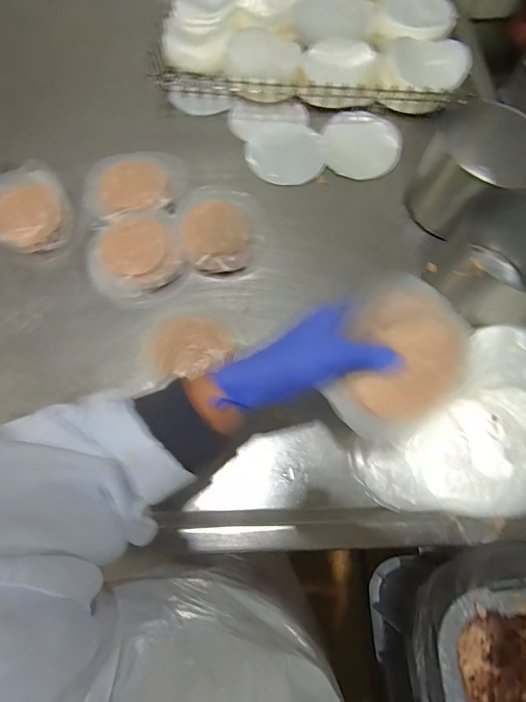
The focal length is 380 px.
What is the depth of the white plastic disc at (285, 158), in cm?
60.1
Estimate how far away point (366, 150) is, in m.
0.60
